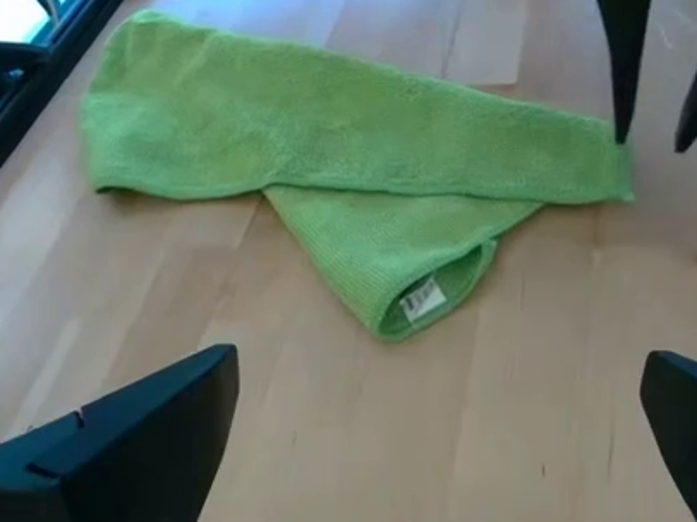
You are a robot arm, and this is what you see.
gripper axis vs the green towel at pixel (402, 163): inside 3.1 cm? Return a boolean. True
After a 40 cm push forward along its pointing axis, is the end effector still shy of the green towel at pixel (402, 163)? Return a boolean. False
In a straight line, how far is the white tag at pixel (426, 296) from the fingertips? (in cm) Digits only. 15.5
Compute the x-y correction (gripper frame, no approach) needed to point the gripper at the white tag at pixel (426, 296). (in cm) 0.4 to the right and 4.1 down
